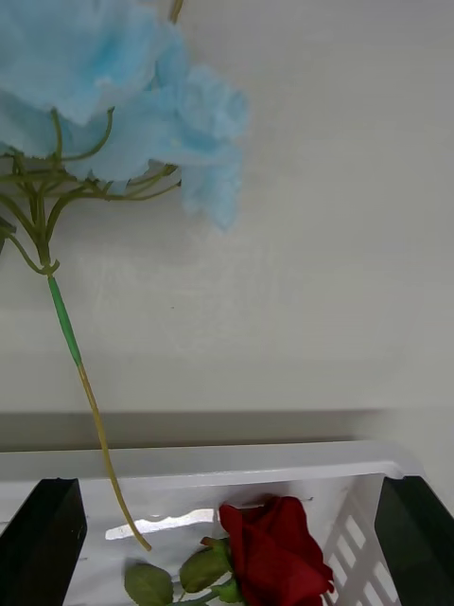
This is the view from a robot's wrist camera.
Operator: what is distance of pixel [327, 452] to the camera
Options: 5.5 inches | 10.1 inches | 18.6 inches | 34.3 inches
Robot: 10.1 inches
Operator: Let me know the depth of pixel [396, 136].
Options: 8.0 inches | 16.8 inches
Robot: 8.0 inches
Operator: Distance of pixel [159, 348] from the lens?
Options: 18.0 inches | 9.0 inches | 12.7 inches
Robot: 9.0 inches
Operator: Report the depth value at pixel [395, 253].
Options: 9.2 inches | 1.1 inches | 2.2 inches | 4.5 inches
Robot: 9.2 inches
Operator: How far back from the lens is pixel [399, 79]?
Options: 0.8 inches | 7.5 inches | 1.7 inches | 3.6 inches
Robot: 7.5 inches
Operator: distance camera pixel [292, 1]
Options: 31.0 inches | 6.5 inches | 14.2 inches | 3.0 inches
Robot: 6.5 inches
